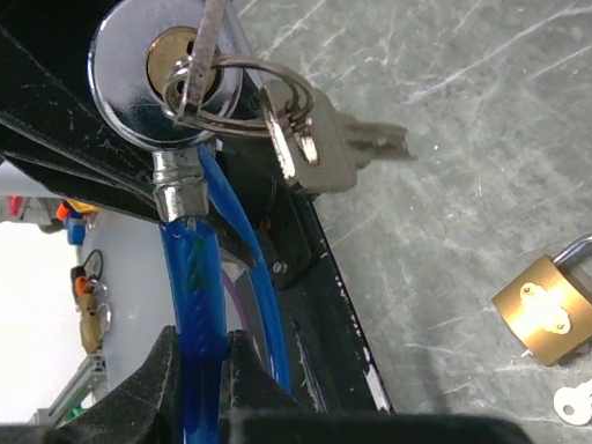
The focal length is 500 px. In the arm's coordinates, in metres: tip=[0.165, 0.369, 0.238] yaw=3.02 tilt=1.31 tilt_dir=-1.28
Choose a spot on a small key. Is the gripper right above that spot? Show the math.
Small key: pixel (572, 398)
Going straight down, the gripper lands at: (554, 358)
Error right in the image ≈ 0.000 m
Error up in the image ≈ -0.020 m
Image right, in the arm's axes = (cos(yaw), sin(yaw)) = (cos(3.02), sin(3.02)) = (-0.993, 0.121)
Image up, in the arm's axes = (-sin(yaw), cos(yaw)) = (-0.121, -0.993)
Move = error right × image right + error up × image up = 0.000 × (-0.993, 0.121) + (-0.020) × (-0.121, -0.993) = (0.002, 0.020) m
Goal = tip + move = (0.165, 0.369) + (0.002, 0.020) = (0.167, 0.389) m
Distance to move = √(0.002² + 0.020²) = 0.02010 m
Lined up (within 0.02 m)? 0.02010 ≥ 0.02, so no
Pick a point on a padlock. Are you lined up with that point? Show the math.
Padlock: pixel (556, 320)
Going straight down, the gripper lands at: (554, 358)
Error right in the image ≈ 0.005 m
Error up in the image ≈ 0.020 m
Image right, in the arm's axes = (cos(yaw), sin(yaw)) = (cos(3.02), sin(3.02)) = (-0.993, 0.121)
Image up, in the arm's axes = (-sin(yaw), cos(yaw)) = (-0.121, -0.993)
Move = error right × image right + error up × image up = 0.005 × (-0.993, 0.121) + 0.020 × (-0.121, -0.993) = (-0.007, -0.019) m
Goal = tip + move = (0.165, 0.369) + (-0.007, -0.019) = (0.158, 0.350) m
Distance to move = √((-0.007)² + (-0.019)²) = 0.02025 m
Lined up (within 0.02 m)? 0.02025 ≥ 0.02, so no
